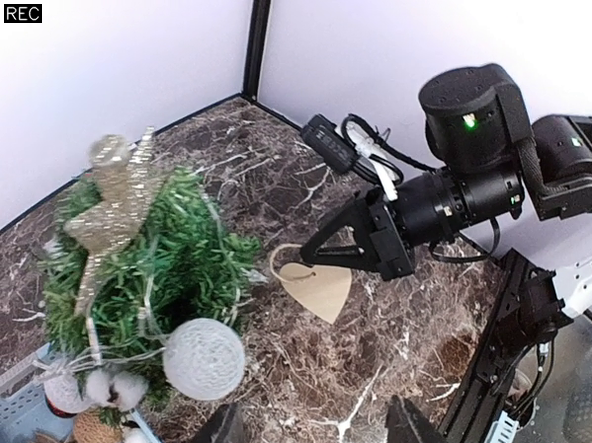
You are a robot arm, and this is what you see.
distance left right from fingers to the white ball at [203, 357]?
Left 60mm.

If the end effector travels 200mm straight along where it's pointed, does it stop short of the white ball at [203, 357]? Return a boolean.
False

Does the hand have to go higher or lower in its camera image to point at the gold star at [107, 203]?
Up.

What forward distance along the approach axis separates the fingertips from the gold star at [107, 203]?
66mm.

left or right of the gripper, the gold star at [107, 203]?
Left.

